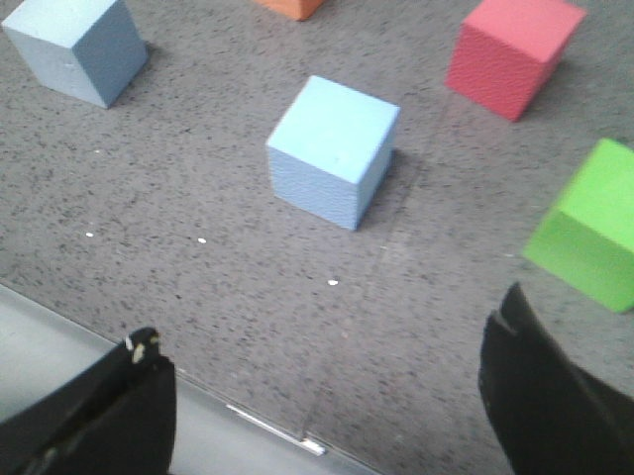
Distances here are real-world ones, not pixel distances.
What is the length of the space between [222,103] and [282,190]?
0.326ft

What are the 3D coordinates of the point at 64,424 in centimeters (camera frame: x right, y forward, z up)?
(-3.8, 7.5, -3.0)

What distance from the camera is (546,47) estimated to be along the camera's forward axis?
31.5cm

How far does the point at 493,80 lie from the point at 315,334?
0.216 m

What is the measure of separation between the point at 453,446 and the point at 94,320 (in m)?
0.216

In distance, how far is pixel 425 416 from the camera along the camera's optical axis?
0.877ft

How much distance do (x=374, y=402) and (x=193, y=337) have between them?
11.1 cm

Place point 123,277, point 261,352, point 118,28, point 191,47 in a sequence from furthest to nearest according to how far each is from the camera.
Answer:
point 191,47
point 118,28
point 123,277
point 261,352

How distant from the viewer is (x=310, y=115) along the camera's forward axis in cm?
29.1

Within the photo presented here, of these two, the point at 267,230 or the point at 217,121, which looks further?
the point at 217,121

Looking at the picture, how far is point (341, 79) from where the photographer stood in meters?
0.382

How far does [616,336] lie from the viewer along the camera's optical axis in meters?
0.286

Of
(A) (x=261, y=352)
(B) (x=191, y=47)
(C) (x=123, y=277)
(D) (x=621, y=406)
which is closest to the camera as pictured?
(D) (x=621, y=406)

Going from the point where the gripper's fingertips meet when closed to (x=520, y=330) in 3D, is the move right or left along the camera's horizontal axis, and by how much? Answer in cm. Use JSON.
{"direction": "right", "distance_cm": 4.1}

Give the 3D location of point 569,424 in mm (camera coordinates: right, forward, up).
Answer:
(41, 79, -32)

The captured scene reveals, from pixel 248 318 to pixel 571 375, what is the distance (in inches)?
8.91

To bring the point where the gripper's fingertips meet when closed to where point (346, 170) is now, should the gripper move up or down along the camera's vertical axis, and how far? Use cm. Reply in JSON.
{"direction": "up", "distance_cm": 6.3}

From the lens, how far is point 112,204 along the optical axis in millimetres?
330

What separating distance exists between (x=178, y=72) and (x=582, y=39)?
0.328m

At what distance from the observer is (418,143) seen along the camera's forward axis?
0.353 meters

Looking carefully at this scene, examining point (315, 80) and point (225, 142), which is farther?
point (225, 142)

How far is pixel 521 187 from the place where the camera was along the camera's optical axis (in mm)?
334

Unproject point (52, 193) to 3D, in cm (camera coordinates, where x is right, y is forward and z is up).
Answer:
(-17.8, 33.4, 2.2)

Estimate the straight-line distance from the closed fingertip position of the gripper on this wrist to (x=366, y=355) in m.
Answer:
0.174

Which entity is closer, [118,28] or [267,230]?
[267,230]

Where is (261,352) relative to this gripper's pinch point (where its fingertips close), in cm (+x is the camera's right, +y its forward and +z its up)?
(-3.4, 16.7, -4.2)

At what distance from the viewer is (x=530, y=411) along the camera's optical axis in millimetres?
92
